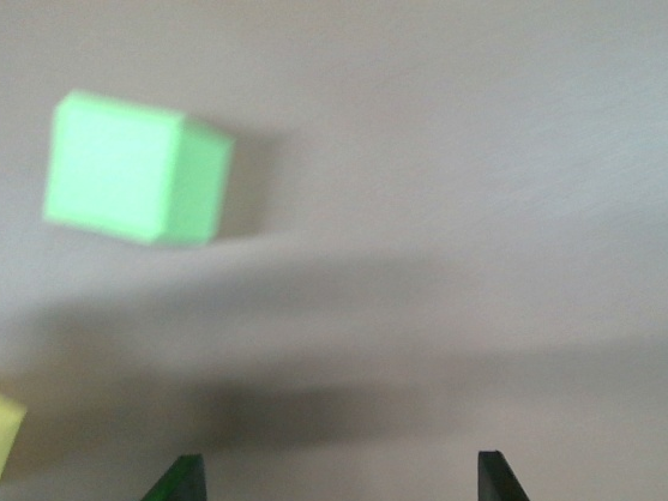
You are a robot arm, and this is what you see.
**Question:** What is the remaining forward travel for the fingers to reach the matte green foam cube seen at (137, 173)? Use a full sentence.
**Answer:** Along the tool axis, the matte green foam cube seen at (137, 173) sits beyond the tool tip by 0.073 m.

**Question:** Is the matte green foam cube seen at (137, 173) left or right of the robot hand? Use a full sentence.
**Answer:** In the photo, the matte green foam cube seen at (137, 173) is found to the left of the gripper.

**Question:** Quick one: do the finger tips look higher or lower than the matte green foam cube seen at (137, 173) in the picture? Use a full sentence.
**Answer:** In the picture, the finger tips appear lower than the matte green foam cube seen at (137, 173).

